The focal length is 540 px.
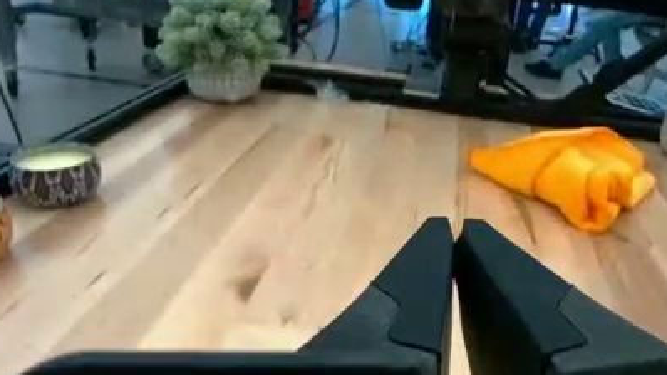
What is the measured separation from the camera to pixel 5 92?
3028 millimetres

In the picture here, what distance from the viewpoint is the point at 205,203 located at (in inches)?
18.96

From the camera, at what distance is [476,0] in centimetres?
52.2

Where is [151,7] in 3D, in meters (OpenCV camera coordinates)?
(-1.024, -1.032, 3.195)

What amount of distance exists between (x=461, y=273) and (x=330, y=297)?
28.8 centimetres

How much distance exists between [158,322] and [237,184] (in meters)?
0.185

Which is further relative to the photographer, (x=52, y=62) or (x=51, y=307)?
(x=52, y=62)

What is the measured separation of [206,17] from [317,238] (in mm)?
336

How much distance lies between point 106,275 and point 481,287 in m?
0.352

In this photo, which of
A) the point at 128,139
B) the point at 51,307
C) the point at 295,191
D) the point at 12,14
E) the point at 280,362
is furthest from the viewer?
the point at 12,14

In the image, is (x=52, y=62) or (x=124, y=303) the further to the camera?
(x=52, y=62)

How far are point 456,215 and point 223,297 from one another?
0.215 meters

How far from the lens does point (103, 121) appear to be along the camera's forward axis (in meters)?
0.598

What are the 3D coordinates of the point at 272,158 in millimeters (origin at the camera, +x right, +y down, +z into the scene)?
(-60, -31, 570)

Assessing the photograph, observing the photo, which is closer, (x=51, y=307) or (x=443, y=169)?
(x=51, y=307)

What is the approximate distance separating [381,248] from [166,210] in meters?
0.179

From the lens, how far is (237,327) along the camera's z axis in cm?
34.6

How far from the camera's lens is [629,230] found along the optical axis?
46.4 centimetres

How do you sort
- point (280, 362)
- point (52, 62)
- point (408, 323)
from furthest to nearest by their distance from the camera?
1. point (52, 62)
2. point (408, 323)
3. point (280, 362)

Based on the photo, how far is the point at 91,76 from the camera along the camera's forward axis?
11.055ft

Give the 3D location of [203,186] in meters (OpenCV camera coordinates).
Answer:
(-0.113, -0.002, 0.506)

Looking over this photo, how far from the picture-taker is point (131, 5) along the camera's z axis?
3204 millimetres

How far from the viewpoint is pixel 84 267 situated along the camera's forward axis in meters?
0.397
